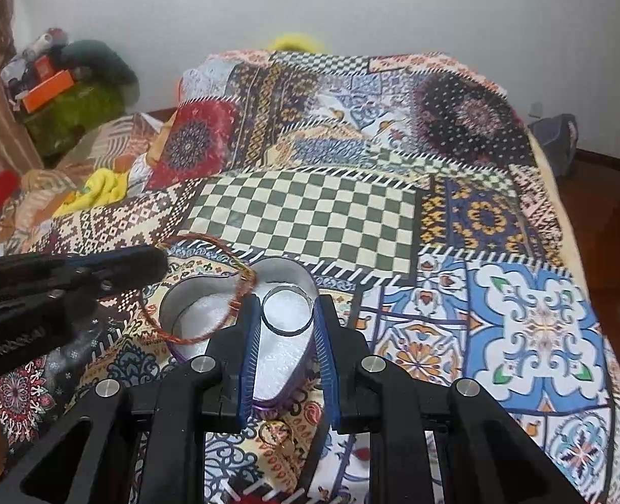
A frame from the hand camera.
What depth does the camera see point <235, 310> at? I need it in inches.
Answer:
7.4 inches
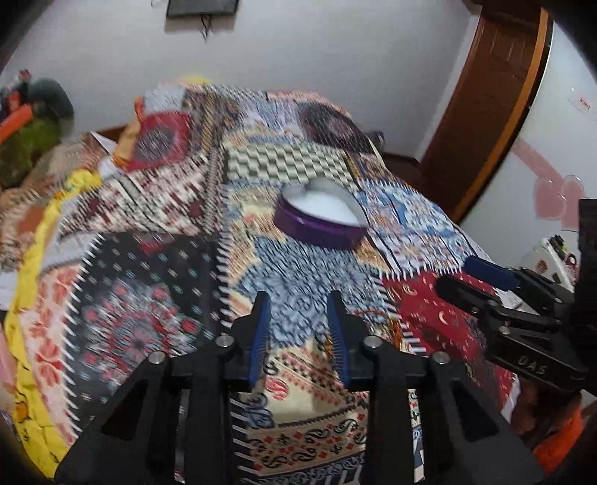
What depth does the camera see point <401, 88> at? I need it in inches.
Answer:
55.8 inches
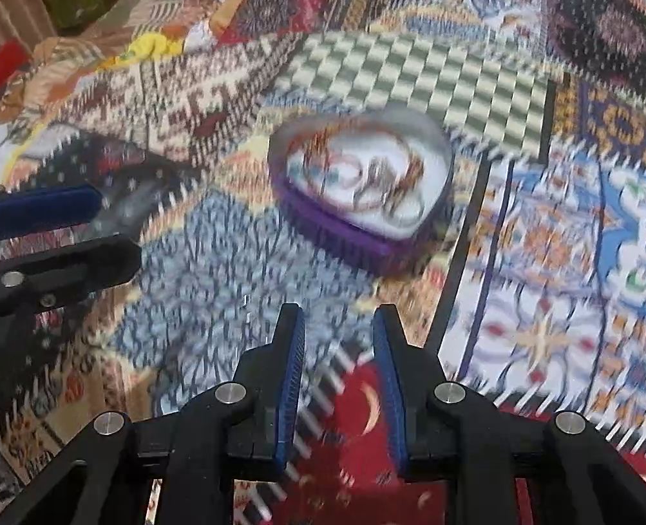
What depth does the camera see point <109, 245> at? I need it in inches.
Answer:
4.7 inches
